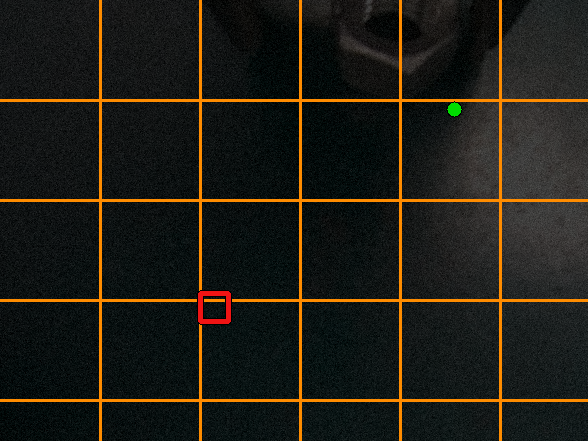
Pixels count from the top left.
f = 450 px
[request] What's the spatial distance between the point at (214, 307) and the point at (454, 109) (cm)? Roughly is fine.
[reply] Around 6 cm.
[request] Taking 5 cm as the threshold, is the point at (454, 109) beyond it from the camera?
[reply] Yes.
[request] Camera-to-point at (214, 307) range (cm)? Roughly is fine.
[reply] Around 9 cm.
